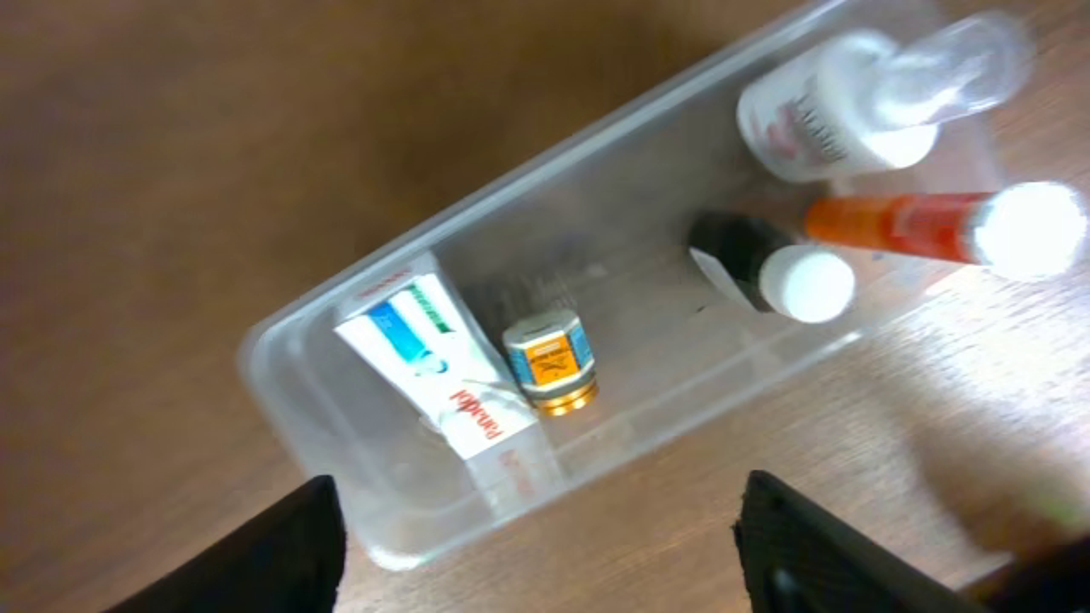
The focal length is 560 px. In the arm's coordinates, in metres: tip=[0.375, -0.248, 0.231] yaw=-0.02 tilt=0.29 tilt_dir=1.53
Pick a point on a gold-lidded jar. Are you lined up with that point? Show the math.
Gold-lidded jar: pixel (547, 346)
Where the gripper would land: (542, 298)
Gap right in the picture: about 0.003 m
Gap up in the picture: about -0.020 m
Picture right, in the arm's axes = (cos(yaw), sin(yaw)) = (cos(-0.02), sin(-0.02)) = (1.000, -0.020)
Picture up, in the arm's axes = (-sin(yaw), cos(yaw)) = (0.020, 1.000)
Move = gap right * picture right + gap up * picture up = 0.003 * (1.000, -0.020) + (-0.020) * (0.020, 1.000) = (0.003, -0.020) m
Goal = tip + move = (0.375, -0.248) + (0.003, -0.020) = (0.378, -0.268) m
Length of the move = sqrt(0.003^2 + (-0.020)^2) = 0.02022 m
Lined up (within 0.02 m)? 0.02022 >= 0.02, so no
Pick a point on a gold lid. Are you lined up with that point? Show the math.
Gold lid: pixel (554, 407)
Where the gripper would land: (542, 298)
Gap right in the picture: about 0.008 m
Gap up in the picture: about -0.057 m
Picture right, in the arm's axes = (cos(yaw), sin(yaw)) = (cos(-0.02), sin(-0.02)) = (1.000, -0.020)
Picture up, in the arm's axes = (-sin(yaw), cos(yaw)) = (0.020, 1.000)
Move = gap right * picture right + gap up * picture up = 0.008 * (1.000, -0.020) + (-0.057) * (0.020, 1.000) = (0.007, -0.057) m
Goal = tip + move = (0.375, -0.248) + (0.007, -0.057) = (0.382, -0.305) m
Length of the move = sqrt(0.007^2 + (-0.057)^2) = 0.057 m
Lined up (within 0.02 m)? 0.057 >= 0.02, so no
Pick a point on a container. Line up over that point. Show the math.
Container: pixel (585, 218)
Where the gripper would land: (542, 298)
Gap right in the picture: about 0.025 m
Gap up in the picture: about 0.048 m
Picture right, in the arm's axes = (cos(yaw), sin(yaw)) = (cos(-0.02), sin(-0.02)) = (1.000, -0.020)
Picture up, in the arm's axes = (-sin(yaw), cos(yaw)) = (0.020, 1.000)
Move = gap right * picture right + gap up * picture up = 0.025 * (1.000, -0.020) + 0.048 * (0.020, 1.000) = (0.026, 0.048) m
Goal = tip + move = (0.375, -0.248) + (0.026, 0.048) = (0.401, -0.200) m
Length of the move = sqrt(0.026^2 + 0.048^2) = 0.055 m
Already lined up (within 0.02 m)? 0.055 >= 0.02, so no
